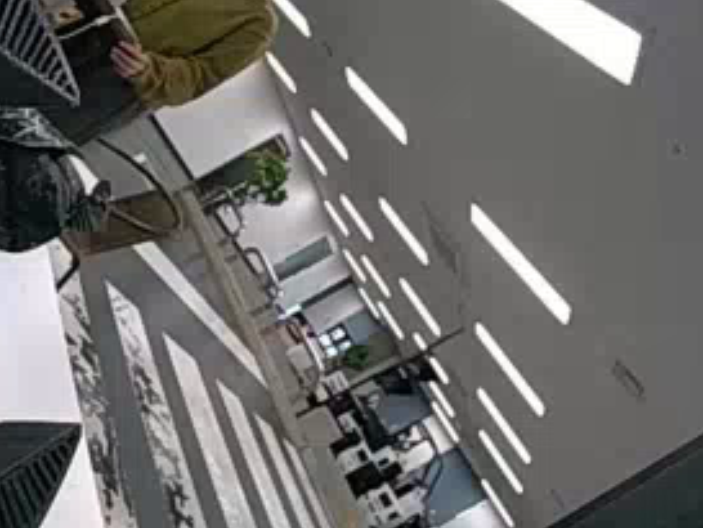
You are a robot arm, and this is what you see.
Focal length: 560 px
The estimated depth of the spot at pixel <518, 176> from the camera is 399.5 centimeters.
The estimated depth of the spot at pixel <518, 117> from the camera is 358.6 centimeters.
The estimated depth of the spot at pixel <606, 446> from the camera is 523.5 centimeters.
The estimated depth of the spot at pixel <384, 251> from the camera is 757.8 centimeters.
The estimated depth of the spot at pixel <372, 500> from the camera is 887.0 centimeters.
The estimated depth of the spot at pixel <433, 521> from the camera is 950.7 centimeters.
